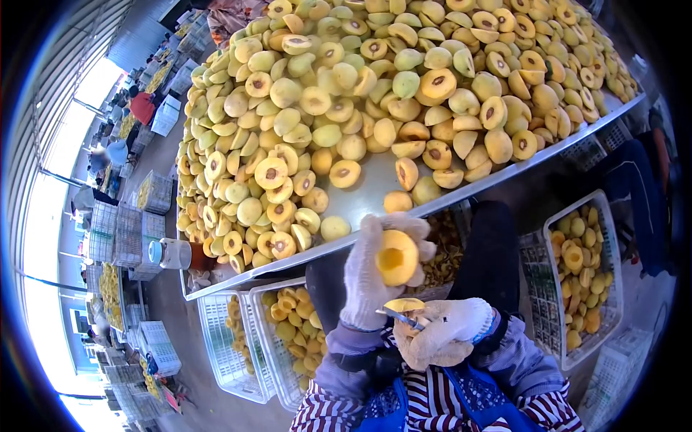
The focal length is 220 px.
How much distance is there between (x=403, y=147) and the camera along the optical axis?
17.58 inches

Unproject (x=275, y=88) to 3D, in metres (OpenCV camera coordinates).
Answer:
(-0.152, -0.271, 0.413)

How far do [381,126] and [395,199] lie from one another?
0.527 ft

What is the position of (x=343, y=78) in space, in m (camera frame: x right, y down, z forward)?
(-0.004, -0.279, 0.404)

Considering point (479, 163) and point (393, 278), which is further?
point (479, 163)

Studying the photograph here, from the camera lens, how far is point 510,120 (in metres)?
0.337

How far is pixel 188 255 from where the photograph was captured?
1.885 feet

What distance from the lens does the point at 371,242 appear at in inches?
9.58

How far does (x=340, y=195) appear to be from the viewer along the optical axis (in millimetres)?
559

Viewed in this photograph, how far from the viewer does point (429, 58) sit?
0.352m

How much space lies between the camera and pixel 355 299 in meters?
0.250

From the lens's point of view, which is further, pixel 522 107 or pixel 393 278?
pixel 522 107

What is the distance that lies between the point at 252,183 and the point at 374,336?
45.6 cm

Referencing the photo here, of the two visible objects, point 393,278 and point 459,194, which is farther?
point 459,194

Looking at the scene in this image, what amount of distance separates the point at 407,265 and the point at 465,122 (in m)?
0.316

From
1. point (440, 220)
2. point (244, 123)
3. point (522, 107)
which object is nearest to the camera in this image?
point (522, 107)

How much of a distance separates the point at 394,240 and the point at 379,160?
0.330m

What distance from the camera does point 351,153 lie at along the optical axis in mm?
504

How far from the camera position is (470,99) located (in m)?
0.347

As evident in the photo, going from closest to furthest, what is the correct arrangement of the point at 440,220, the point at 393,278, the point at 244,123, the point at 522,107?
the point at 393,278, the point at 522,107, the point at 244,123, the point at 440,220

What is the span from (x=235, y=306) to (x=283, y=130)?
0.942m

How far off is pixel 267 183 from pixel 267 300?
0.508 meters

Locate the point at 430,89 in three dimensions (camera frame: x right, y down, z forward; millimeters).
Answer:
(171, -247, 374)
